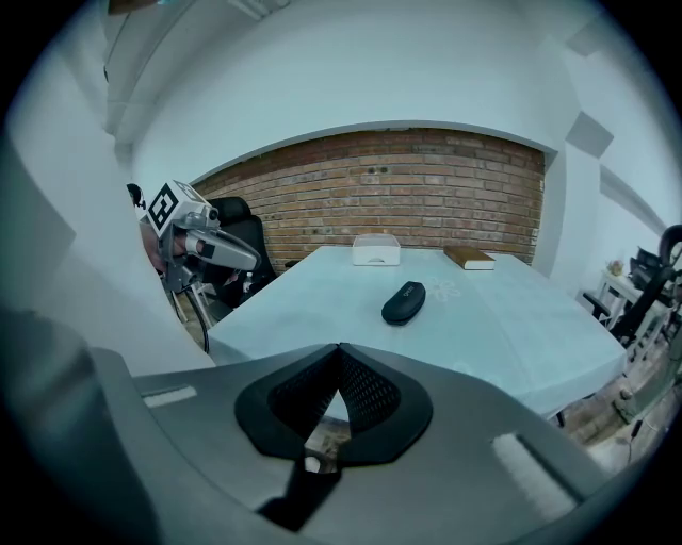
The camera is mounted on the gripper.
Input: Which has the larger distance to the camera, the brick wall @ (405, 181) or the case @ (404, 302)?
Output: the brick wall
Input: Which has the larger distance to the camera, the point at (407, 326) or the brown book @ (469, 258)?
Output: the brown book @ (469, 258)
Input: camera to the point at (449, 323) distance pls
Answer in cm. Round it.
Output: 34 centimetres
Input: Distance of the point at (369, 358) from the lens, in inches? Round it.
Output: 4 inches
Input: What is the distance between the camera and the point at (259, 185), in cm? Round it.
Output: 105 centimetres
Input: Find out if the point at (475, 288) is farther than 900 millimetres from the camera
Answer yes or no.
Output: no
